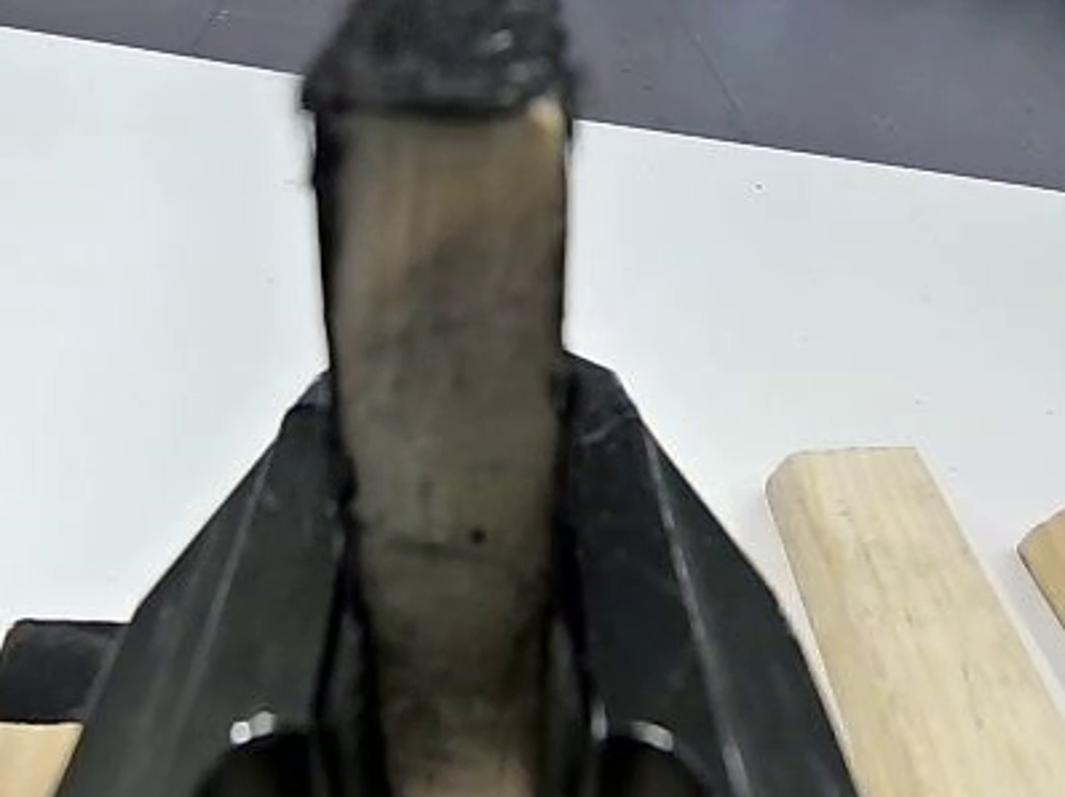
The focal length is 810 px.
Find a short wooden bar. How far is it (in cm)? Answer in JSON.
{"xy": [442, 260], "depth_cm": 5.0}
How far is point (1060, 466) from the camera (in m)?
0.249
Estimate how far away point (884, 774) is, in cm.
15.0
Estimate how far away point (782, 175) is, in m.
0.366
